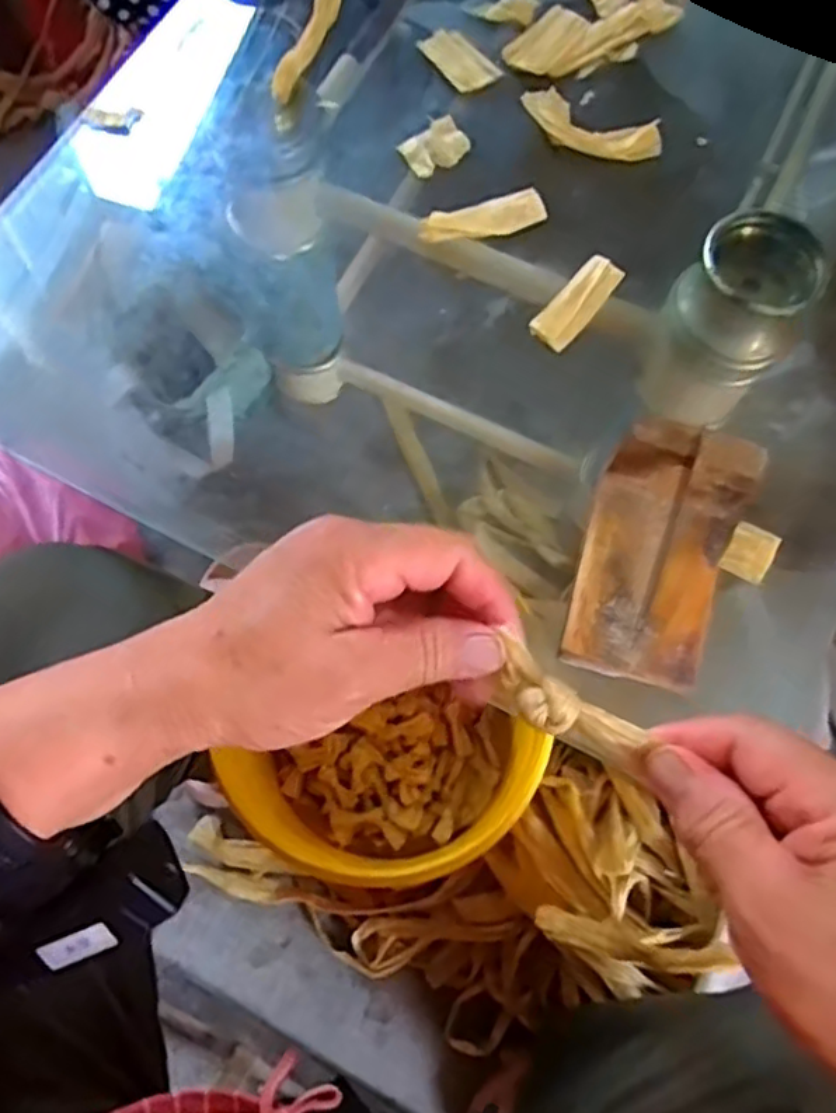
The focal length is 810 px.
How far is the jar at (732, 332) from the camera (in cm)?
51.5
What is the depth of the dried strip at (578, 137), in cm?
47.6
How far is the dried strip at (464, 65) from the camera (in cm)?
49.9
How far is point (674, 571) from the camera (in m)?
0.337
